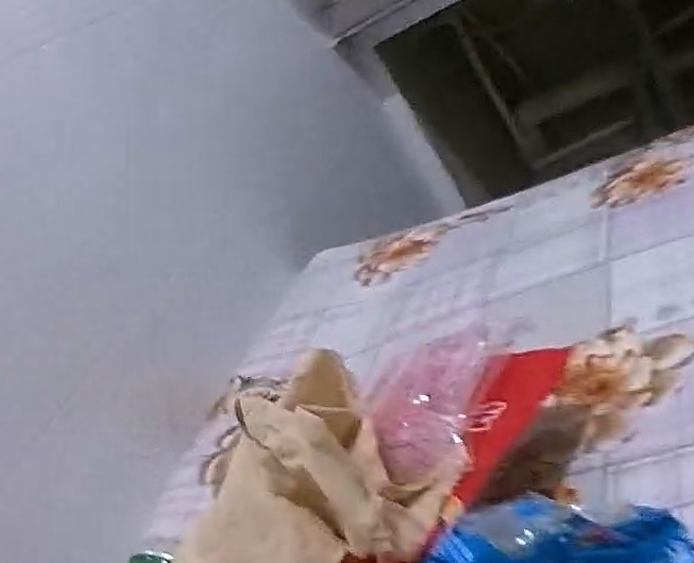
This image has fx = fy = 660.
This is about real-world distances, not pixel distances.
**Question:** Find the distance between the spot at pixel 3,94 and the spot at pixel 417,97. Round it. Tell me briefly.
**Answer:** It's about 80 cm.

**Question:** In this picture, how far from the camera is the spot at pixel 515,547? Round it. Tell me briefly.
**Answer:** It's 18 cm away.

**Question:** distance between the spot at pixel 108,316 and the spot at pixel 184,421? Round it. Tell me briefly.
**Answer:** Straight line: 13 cm.

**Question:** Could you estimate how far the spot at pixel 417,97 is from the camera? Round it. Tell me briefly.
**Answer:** It's roughly 120 cm from the lens.

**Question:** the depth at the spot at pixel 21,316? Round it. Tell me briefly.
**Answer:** 53 cm.

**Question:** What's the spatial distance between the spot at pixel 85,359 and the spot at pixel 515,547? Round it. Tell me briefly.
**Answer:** 48 cm or so.

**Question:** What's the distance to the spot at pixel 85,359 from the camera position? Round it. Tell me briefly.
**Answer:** I'd estimate 56 cm.

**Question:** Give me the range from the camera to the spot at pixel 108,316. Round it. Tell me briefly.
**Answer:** Somewhere near 60 cm.

